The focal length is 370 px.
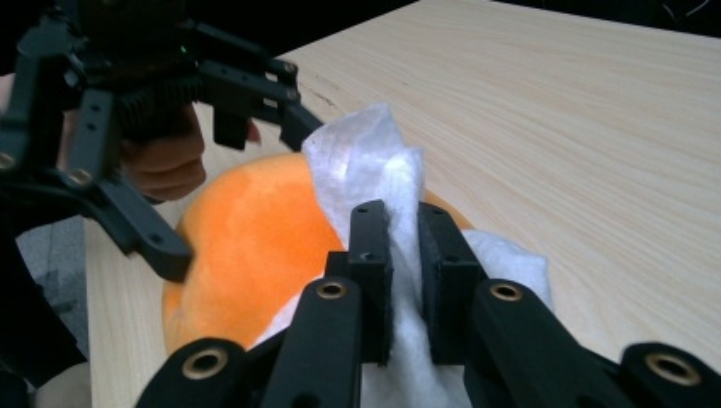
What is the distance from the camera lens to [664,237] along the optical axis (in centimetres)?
21.5

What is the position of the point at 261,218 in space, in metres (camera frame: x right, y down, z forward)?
(-0.032, 0.005, 0.121)

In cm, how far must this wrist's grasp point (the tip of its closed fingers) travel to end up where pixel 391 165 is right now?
2.1

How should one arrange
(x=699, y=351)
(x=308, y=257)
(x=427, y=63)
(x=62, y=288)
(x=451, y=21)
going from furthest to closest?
1. (x=62, y=288)
2. (x=451, y=21)
3. (x=427, y=63)
4. (x=699, y=351)
5. (x=308, y=257)

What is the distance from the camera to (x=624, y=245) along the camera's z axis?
0.708 feet

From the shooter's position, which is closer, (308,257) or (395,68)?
(308,257)

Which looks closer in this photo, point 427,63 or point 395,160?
point 395,160

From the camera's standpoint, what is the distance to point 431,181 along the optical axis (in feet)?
0.947

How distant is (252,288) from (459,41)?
47.0 centimetres

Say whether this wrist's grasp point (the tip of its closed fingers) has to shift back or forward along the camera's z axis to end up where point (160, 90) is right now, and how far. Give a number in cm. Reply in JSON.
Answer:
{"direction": "forward", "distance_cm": 6.3}

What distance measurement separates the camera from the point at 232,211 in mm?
125

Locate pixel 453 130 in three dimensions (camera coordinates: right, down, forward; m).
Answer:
(0.084, -0.067, 0.334)

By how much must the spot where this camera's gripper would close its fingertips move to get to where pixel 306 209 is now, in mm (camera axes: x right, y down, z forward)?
(-27, -4, 12)

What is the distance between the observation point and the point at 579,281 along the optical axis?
204 millimetres

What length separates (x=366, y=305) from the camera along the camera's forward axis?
74 mm

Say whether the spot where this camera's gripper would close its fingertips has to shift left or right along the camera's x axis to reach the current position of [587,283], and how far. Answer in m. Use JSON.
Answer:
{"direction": "right", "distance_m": 0.117}

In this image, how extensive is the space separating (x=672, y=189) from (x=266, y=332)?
0.274 meters

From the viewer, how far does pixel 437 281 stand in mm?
74

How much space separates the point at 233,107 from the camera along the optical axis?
186 millimetres

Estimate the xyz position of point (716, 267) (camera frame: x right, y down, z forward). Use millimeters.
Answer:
(190, 34, 196)

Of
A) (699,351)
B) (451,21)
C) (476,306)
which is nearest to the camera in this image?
(476,306)

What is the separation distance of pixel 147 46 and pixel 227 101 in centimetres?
4.1

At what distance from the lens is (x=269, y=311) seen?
0.098 metres

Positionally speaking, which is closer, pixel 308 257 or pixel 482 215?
pixel 308 257

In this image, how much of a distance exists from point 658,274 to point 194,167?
26.6cm

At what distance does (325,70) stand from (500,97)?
0.233 m

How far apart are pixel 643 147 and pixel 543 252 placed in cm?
13.5
